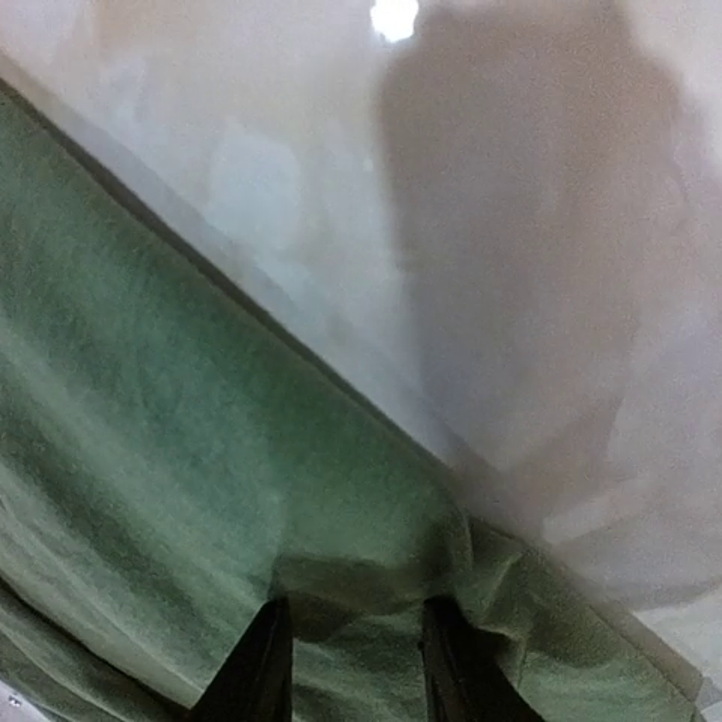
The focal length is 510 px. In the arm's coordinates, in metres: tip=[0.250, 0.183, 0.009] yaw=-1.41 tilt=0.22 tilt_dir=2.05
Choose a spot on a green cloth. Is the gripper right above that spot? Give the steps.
Green cloth: pixel (130, 465)
Where the gripper would land: (357, 623)
Error right in the image ~ -0.042 m
Error up in the image ~ 0.034 m
Image right, in the arm's axes = (cos(yaw), sin(yaw)) = (cos(-1.41), sin(-1.41)) = (0.160, -0.987)
Image up, in the arm's axes = (-sin(yaw), cos(yaw)) = (0.987, 0.160)
Move = error right * image right + error up * image up = -0.042 * (0.160, -0.987) + 0.034 * (0.987, 0.160) = (0.027, 0.047) m
Goal = tip + move = (0.250, 0.183) + (0.027, 0.047) = (0.277, 0.230) m
Length of the move = sqrt(0.027**2 + 0.047**2) = 0.054 m
Lined up (within 0.02 m)? 0.054 >= 0.02, so no
